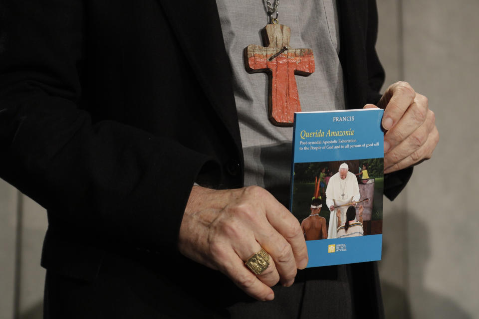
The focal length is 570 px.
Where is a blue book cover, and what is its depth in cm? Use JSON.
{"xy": [339, 185], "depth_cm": 67.3}
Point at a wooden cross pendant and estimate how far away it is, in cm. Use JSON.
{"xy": [280, 71], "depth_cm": 77.2}
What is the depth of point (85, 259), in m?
0.687
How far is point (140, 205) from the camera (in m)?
0.615
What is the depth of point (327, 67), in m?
0.834
